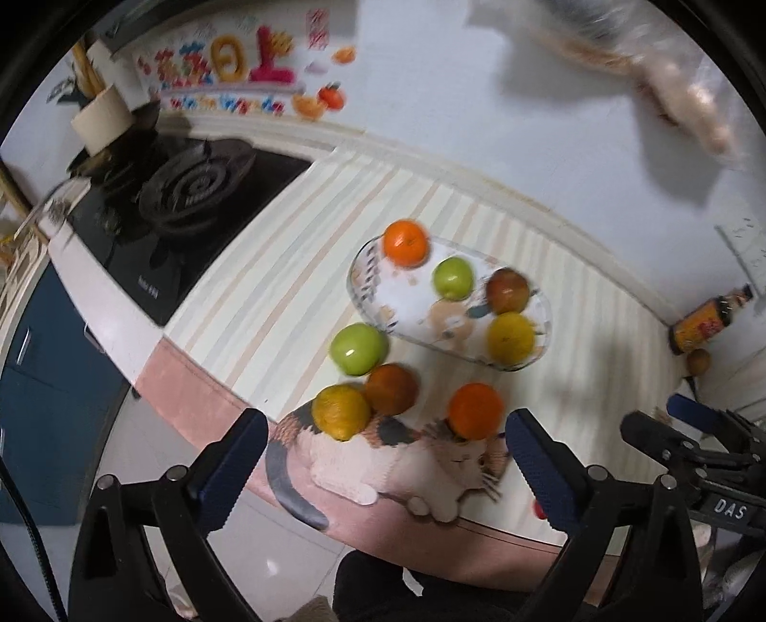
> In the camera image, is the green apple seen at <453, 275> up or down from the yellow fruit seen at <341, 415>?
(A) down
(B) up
B
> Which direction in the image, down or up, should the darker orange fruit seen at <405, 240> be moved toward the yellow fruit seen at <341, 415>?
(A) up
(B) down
B
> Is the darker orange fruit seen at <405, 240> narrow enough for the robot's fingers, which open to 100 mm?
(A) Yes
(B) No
A
